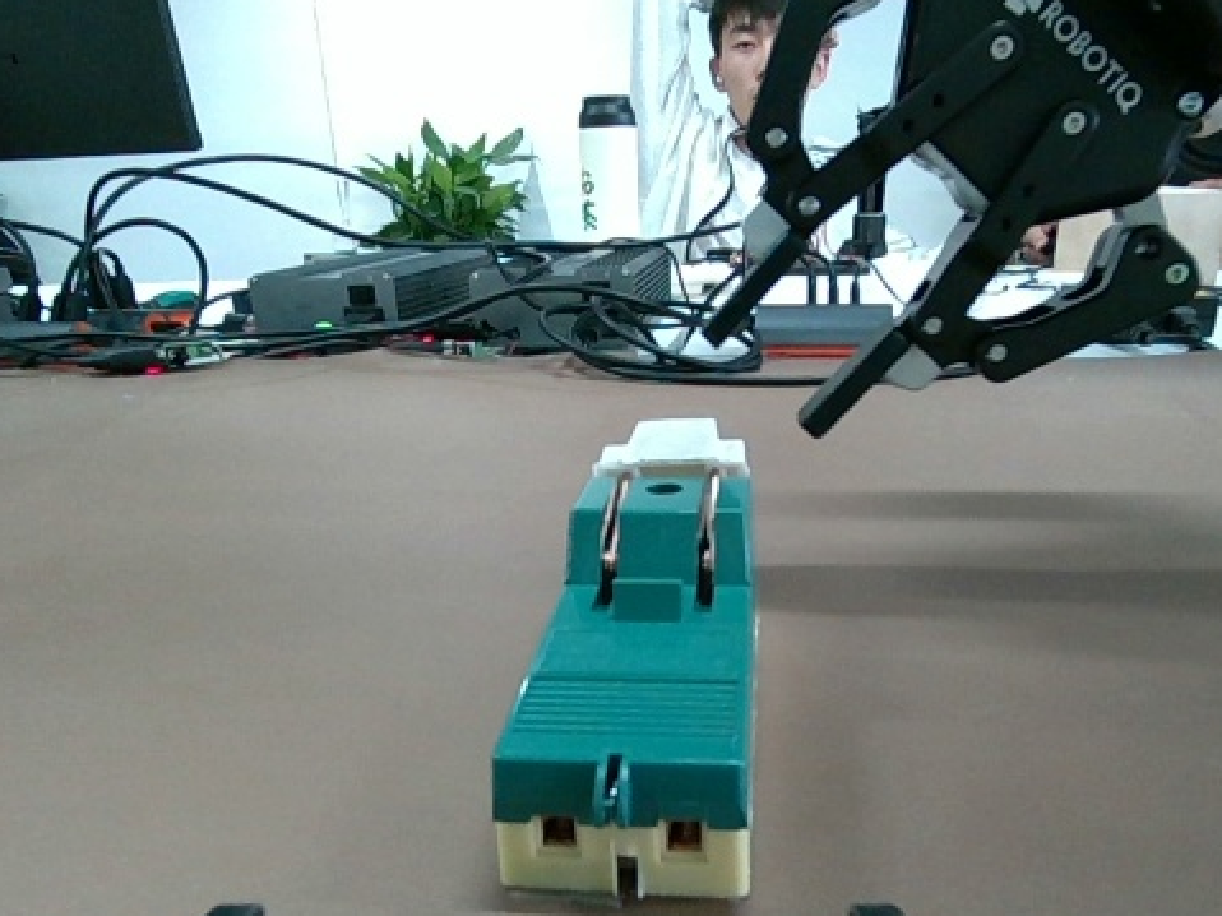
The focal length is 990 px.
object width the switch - 1.7 inches.
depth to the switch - 7.2 inches.
